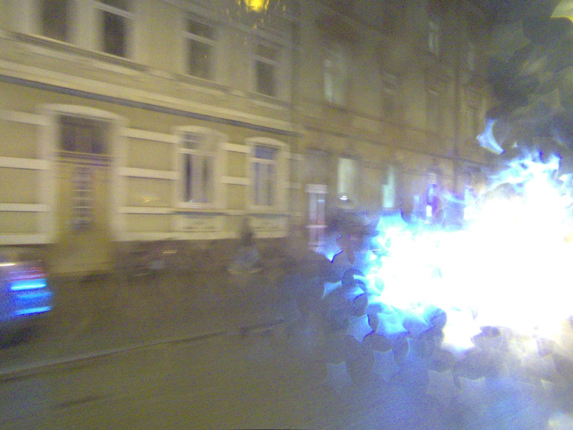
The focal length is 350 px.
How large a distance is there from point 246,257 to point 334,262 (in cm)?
249

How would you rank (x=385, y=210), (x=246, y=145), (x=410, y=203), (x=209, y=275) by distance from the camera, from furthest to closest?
(x=410, y=203) > (x=385, y=210) > (x=246, y=145) > (x=209, y=275)

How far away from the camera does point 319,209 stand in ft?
44.1

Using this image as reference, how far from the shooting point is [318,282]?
842cm

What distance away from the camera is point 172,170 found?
9574 mm

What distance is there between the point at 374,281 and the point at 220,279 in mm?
3674

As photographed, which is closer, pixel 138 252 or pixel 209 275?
pixel 138 252

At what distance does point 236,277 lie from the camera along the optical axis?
8842mm

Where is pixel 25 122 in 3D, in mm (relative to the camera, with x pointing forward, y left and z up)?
(7506, 5759, 1952)

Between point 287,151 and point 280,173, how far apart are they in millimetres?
804

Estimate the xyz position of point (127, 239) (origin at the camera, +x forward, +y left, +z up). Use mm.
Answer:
(8813, 4064, -592)

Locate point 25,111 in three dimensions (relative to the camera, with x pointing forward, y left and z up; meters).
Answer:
(7.56, 5.79, 2.20)

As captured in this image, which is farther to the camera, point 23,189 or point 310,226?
point 310,226

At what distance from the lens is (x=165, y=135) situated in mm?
9476

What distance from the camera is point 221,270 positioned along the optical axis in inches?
396

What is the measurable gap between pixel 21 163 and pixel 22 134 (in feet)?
2.05

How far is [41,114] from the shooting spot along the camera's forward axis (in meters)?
7.68

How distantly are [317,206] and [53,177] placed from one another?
336 inches

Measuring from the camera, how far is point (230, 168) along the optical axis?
35.2 ft

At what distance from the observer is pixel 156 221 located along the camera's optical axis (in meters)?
9.33

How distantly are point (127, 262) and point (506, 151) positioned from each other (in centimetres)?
2475

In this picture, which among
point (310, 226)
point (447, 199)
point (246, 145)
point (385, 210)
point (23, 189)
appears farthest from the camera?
point (447, 199)

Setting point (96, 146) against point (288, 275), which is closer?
point (288, 275)
